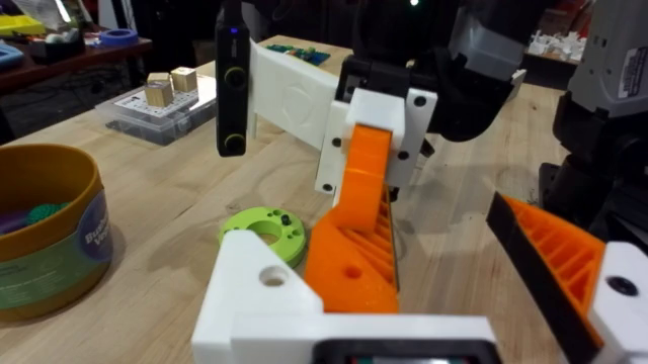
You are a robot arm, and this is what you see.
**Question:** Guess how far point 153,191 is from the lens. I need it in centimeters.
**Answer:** 44.3 cm

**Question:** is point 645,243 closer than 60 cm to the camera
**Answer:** Yes

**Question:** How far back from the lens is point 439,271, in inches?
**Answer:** 14.6 in

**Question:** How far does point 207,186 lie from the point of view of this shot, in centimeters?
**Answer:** 45.7 cm

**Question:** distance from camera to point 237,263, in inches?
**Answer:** 3.4 in

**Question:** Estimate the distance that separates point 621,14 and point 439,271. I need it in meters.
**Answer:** 0.267 m

